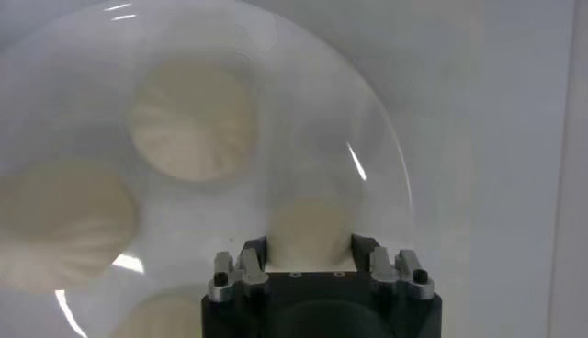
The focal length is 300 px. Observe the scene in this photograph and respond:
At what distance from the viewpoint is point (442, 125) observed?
0.270 meters

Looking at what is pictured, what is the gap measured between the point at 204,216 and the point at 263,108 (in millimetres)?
89

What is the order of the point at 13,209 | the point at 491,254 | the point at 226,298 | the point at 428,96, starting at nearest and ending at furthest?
the point at 226,298
the point at 13,209
the point at 428,96
the point at 491,254

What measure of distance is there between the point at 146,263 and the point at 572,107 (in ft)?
1.363

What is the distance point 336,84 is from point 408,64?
0.083m

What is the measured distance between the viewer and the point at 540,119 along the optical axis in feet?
0.971

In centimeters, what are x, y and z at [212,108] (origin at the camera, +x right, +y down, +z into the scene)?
(-5.8, -4.6, 21.1)

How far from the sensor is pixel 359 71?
9.79 inches

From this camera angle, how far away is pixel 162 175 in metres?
0.211

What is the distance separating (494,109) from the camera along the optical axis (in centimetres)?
28.3

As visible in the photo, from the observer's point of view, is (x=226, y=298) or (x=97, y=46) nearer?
(x=226, y=298)

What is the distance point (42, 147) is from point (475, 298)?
0.374 m

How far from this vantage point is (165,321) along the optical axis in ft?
0.694

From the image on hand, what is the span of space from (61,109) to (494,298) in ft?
1.300

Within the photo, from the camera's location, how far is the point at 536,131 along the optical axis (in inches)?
11.64

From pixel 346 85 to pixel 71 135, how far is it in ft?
0.615

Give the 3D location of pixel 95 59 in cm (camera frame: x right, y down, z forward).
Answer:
(-12.6, -7.2, 18.8)

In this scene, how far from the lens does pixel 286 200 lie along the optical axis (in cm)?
23.3

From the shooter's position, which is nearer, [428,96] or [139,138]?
[139,138]

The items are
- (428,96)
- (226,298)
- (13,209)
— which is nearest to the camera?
(226,298)

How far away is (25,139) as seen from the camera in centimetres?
18.4

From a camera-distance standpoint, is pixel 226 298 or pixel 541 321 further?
pixel 541 321

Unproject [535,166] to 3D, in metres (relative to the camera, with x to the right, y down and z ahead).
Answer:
(0.238, -0.008, 0.298)
